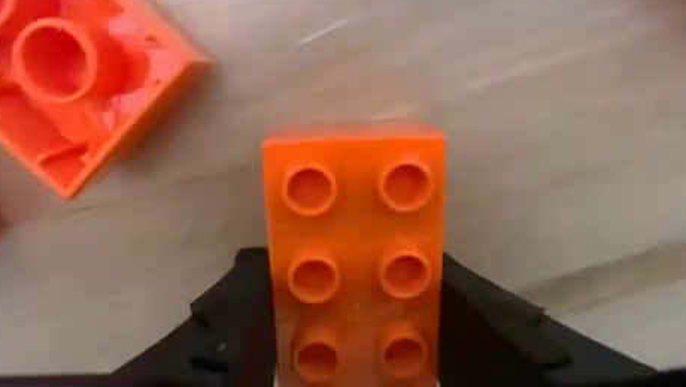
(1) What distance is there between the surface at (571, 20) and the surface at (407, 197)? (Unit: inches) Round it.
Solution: ~2 in
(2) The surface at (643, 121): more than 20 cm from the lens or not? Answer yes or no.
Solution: no
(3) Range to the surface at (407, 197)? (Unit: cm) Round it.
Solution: ~8 cm
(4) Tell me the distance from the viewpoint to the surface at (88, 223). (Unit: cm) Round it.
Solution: ~10 cm
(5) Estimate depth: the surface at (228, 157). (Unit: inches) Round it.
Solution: ~4 in
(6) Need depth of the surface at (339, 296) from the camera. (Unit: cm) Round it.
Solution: ~9 cm
